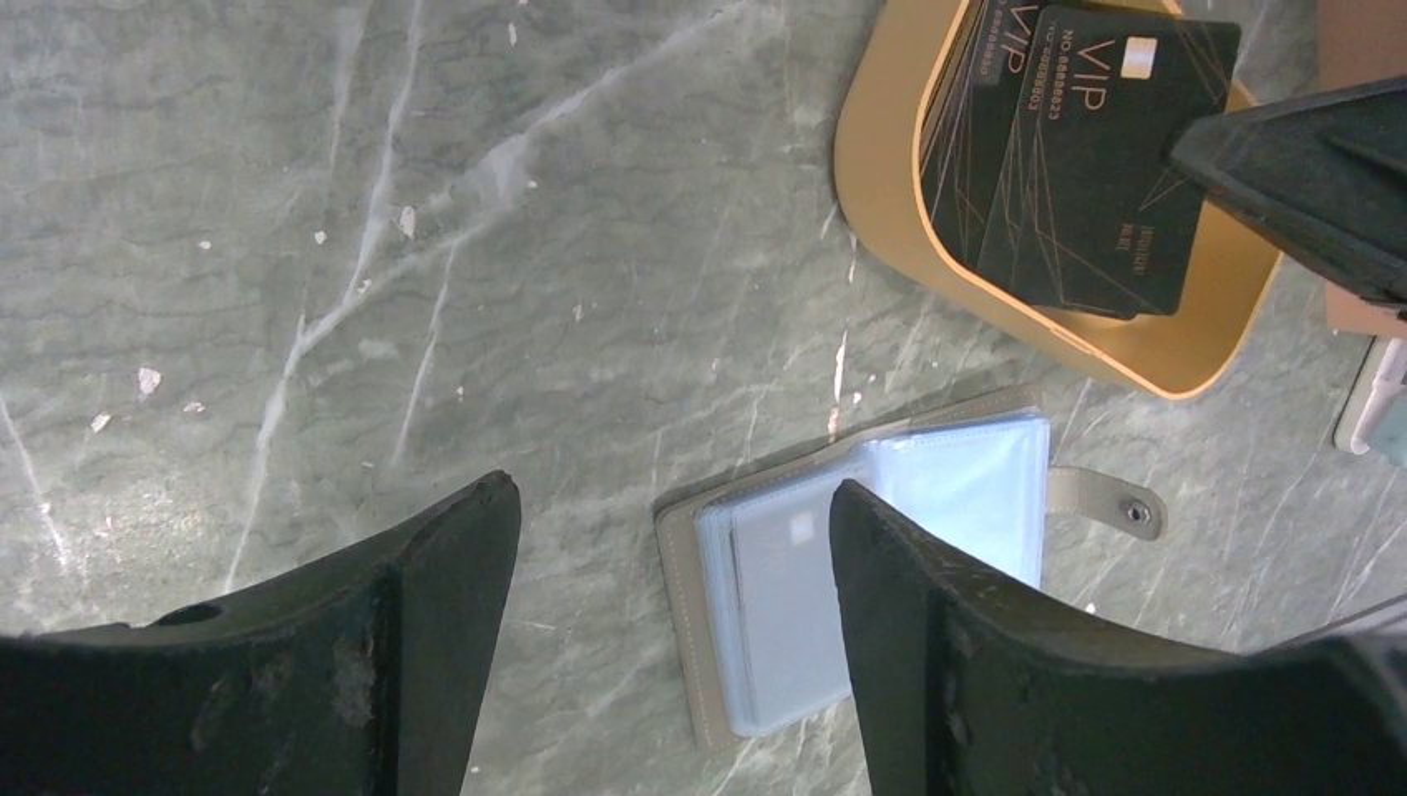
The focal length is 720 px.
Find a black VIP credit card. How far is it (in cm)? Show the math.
Pixel: (1092, 231)
Edge pixels: (1008, 135), (1178, 174)
Span in pixels = sqrt((1178 - 1008)^2 + (174 - 135)^2) = 174 px
Actual span ≈ 5.3 cm
Depth = focal length * actual span / span in pixels = 720 * 5.3 / 174 = 21.9 cm
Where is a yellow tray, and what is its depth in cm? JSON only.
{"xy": [1165, 355], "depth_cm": 25.9}
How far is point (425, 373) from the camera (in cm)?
18.6
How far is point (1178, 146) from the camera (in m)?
0.209
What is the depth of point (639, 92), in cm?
19.1
